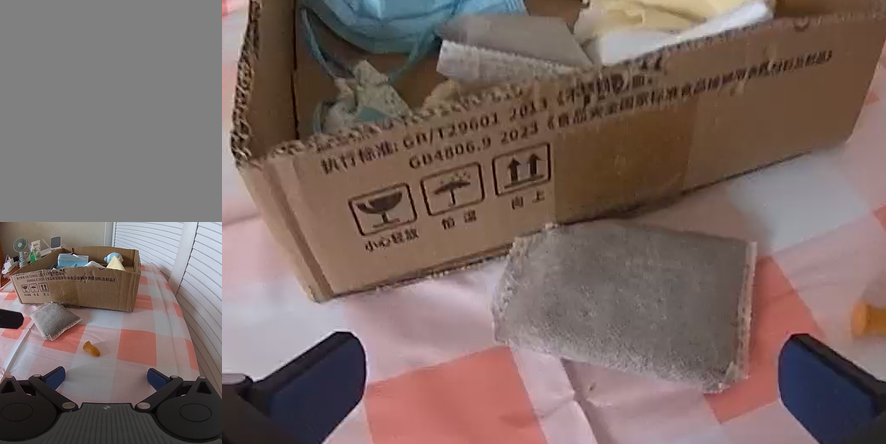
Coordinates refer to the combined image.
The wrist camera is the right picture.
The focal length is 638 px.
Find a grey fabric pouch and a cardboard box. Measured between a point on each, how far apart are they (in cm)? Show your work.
Grey fabric pouch: at (627, 301), depth ≈ 21.8 cm
Cardboard box: at (698, 145), depth ≈ 24.3 cm
Gap in the image plane ≈ 6.3 cm
Depth gap = 24.3 − 21.8 = 2.5 cm
Straight-line distance = √(gap in the image plane² + depth gap²) = √(6.3² + 2.5²) = 6.8 cm
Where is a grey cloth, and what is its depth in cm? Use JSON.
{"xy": [513, 49], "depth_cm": 25.5}
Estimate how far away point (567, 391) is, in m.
0.208
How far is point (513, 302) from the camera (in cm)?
22.4
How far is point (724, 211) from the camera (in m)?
0.265
